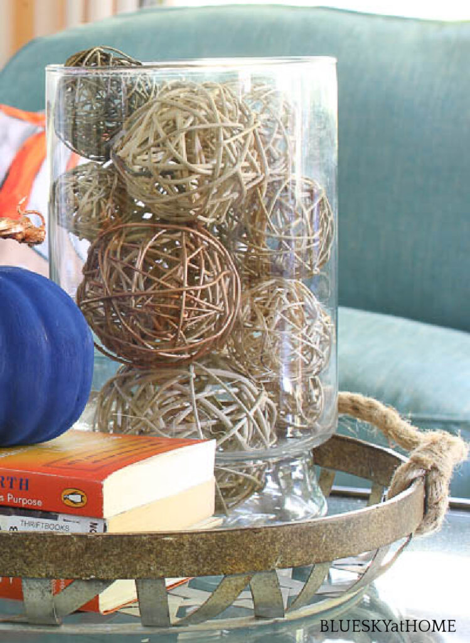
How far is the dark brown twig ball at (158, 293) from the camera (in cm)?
120.7
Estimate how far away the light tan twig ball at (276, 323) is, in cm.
124.9
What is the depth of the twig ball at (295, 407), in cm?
126.7
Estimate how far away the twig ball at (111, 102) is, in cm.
124.0
